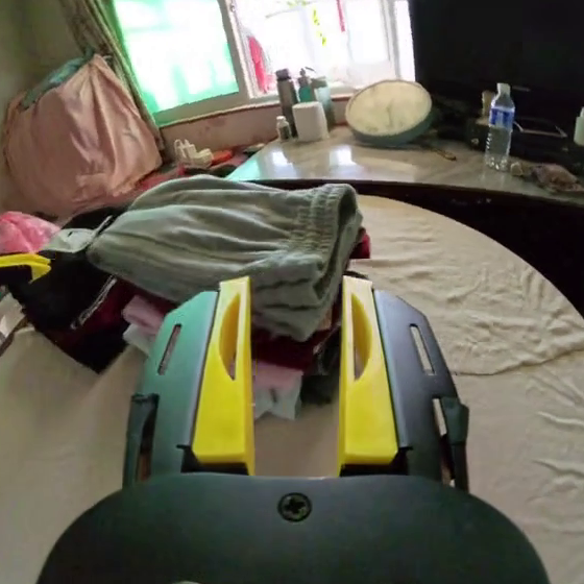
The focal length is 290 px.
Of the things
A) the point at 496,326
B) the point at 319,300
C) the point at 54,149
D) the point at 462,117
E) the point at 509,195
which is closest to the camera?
the point at 319,300

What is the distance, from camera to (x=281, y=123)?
1258 mm

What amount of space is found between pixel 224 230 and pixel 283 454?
325mm

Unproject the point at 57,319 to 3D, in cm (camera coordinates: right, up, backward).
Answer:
(-46.6, -5.8, -47.0)

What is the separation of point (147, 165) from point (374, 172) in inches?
65.50

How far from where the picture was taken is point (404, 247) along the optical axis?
0.641 meters

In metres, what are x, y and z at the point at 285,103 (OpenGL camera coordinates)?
(-0.035, 0.963, -1.313)

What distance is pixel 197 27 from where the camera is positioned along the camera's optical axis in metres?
1.336

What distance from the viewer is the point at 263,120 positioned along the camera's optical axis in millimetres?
1528

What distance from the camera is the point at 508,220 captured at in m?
0.742

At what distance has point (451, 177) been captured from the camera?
790 millimetres

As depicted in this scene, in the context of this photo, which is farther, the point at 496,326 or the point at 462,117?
the point at 462,117

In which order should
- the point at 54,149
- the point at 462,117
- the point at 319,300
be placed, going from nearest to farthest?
the point at 319,300, the point at 462,117, the point at 54,149

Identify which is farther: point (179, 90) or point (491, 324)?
point (179, 90)

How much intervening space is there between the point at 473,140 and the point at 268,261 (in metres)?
1.097

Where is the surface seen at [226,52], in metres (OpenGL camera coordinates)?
(-0.411, 1.495, -1.435)

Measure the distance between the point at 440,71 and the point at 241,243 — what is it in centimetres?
128.7

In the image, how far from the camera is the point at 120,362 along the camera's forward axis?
53.6cm

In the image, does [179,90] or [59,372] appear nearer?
[59,372]

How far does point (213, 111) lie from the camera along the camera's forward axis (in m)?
1.694

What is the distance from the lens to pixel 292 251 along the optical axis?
0.363m

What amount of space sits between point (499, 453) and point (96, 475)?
61.9 centimetres

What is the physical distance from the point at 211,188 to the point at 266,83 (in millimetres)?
1594
